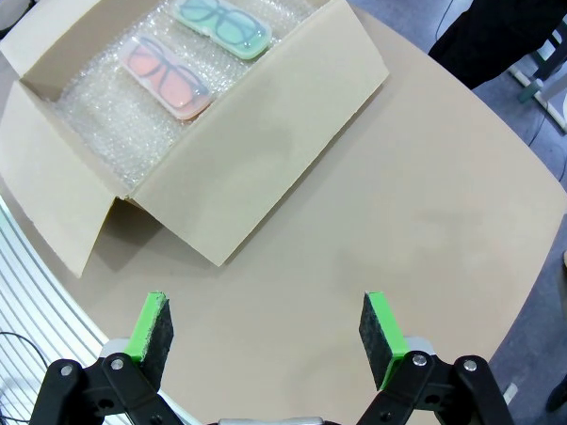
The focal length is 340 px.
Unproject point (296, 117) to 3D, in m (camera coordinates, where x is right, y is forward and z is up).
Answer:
(0.014, 0.367, 0.106)

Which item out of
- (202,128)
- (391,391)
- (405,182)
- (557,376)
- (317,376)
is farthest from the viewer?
(557,376)

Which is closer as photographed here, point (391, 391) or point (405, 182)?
point (391, 391)

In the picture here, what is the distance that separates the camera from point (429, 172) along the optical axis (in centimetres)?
41.9

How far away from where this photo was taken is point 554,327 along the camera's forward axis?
124.6 centimetres

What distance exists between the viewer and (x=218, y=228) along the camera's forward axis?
356 millimetres

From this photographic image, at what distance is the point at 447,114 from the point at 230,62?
1.032 ft

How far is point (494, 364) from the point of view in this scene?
1.21 metres

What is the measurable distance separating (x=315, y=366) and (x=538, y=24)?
1.03m

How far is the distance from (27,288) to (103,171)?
0.861ft

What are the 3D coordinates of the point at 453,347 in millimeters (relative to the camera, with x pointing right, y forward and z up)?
(220, 380, -176)

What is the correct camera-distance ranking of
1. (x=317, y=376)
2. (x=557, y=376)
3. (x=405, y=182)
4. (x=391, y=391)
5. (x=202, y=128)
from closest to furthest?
(x=391, y=391) → (x=202, y=128) → (x=317, y=376) → (x=405, y=182) → (x=557, y=376)

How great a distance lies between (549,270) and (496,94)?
3.104 ft

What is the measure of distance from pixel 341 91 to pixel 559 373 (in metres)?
1.88

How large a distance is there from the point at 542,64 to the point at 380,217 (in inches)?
73.89

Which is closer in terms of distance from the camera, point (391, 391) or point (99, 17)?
point (391, 391)

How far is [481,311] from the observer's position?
1.275ft

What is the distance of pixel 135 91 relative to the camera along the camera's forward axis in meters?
0.42

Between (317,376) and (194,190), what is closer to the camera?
(194,190)

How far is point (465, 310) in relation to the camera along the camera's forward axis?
0.39m

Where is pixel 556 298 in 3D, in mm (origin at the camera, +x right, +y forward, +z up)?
(1366, 1274, -432)

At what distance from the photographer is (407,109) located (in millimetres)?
435

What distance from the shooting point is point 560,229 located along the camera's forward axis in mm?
1338
